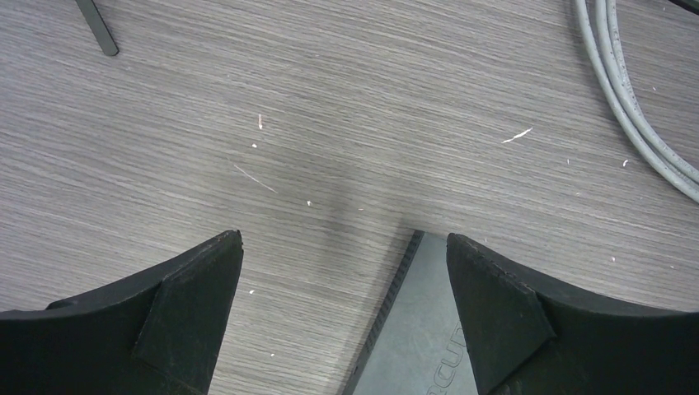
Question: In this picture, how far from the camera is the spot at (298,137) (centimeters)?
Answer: 25.2

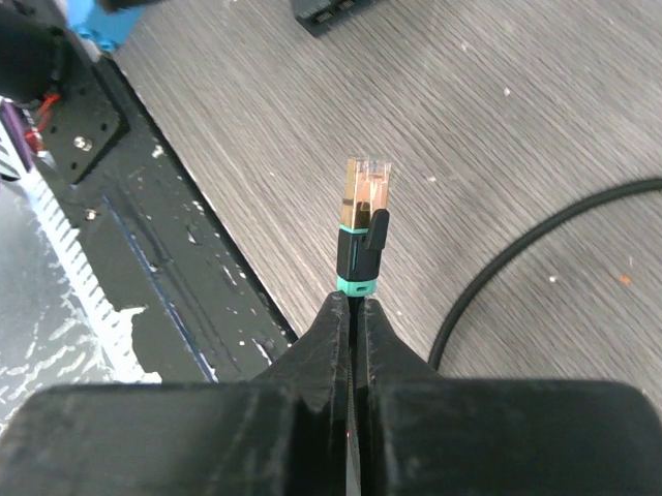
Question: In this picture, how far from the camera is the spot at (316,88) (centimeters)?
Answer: 26.7

